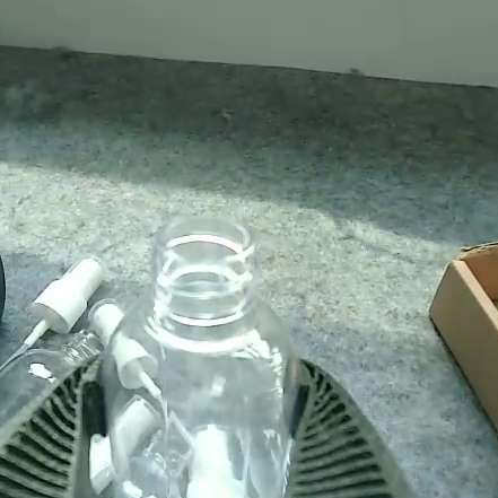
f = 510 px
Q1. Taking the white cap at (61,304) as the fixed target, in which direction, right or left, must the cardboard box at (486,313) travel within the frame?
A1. left

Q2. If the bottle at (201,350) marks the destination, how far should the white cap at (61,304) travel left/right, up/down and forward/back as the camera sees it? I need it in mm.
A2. 66 to the right, 0 down and 145 back

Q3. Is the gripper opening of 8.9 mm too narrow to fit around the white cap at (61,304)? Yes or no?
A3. Yes.

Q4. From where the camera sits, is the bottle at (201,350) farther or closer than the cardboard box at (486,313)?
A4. closer

